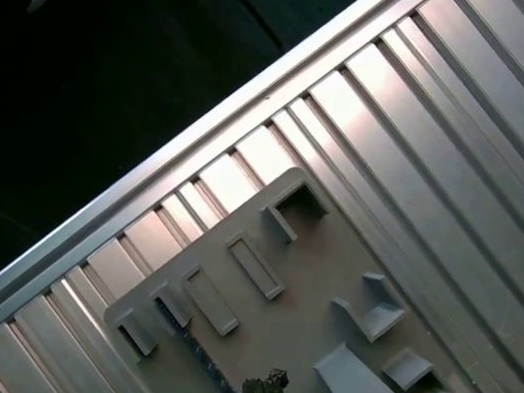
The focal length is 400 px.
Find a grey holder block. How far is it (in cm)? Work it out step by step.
Position in the image: (242, 250)
Edges: (232, 237), (278, 294)
Apparent span = √((278 - 232)² + (294 - 237)²) = 73 px
Real span ≈ 5.7 cm
Depth = focal length × real span / apparent span = 400 × 5.7 / 73 = 31.2 cm
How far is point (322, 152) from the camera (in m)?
0.340
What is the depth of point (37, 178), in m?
1.133
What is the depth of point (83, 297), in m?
0.336
